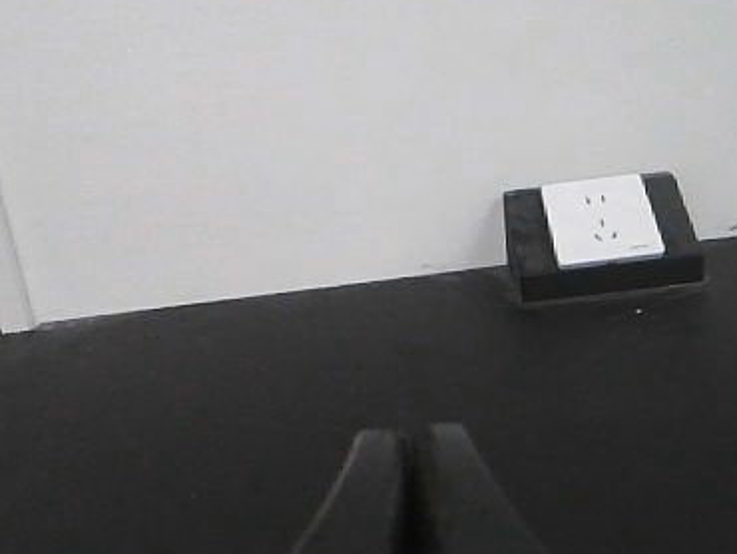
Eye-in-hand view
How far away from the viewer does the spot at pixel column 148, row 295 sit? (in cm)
approx. 87.7 cm
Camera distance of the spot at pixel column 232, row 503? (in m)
approx. 0.579 m
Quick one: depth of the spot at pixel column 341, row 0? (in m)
approx. 0.783 m
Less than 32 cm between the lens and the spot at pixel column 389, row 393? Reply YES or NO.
NO
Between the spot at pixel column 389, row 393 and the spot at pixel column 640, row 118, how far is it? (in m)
approx. 0.337 m
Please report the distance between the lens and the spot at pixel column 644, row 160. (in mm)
approx. 835 mm
